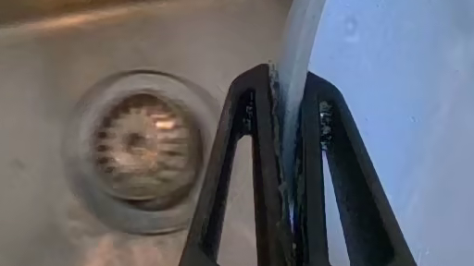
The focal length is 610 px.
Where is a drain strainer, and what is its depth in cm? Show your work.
Pixel: (144, 119)
Opposite edges: (115, 227), (156, 72)
Span in the image = √((156 - 115)² + (227 - 72)²) = 160 px
Physical span ≈ 11.2 cm
Distance from the camera = focal length · physical span / span in the image = 610 · 11.2 / 160 = 42.7 cm
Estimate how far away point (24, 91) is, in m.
0.398
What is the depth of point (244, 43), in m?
0.465
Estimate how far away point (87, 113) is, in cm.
41.2
